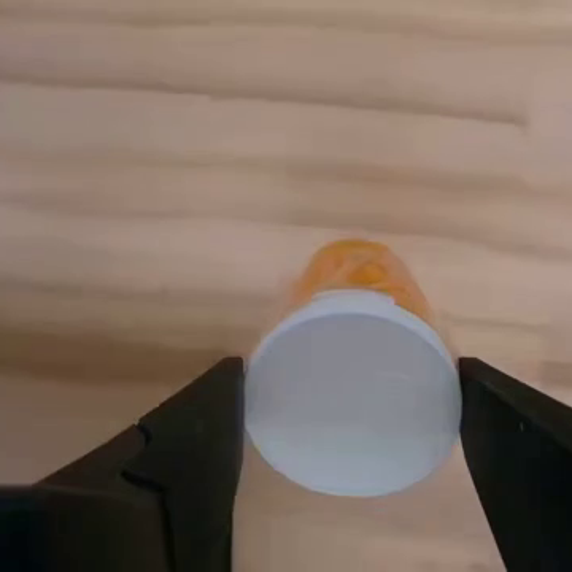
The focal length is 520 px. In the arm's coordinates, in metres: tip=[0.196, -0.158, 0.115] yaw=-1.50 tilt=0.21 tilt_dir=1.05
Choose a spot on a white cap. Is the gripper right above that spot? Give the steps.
White cap: at (350, 396)
Going straight down, the gripper lands at: (355, 377)
Offset right in the picture ~ -0.001 m
Offset up in the picture ~ -0.002 m
Picture right, in the arm's axes = (cos(yaw), sin(yaw)) = (cos(-1.50), sin(-1.50)) = (0.071, -0.997)
Picture up, in the arm's axes = (-sin(yaw), cos(yaw)) = (0.997, 0.071)
Move = offset right * picture right + offset up * picture up = -0.001 * (0.071, -0.997) + (-0.002) * (0.997, 0.071) = (-0.002, 0.001) m
New position = tip + move = (0.196, -0.158) + (-0.002, 0.001) = (0.194, -0.157) m
Length of the move = sqrt((-0.002)**2 + 0.001**2) = 0.002 m
Lined up (within 0.02 m)? 0.002 < 0.02, so yes
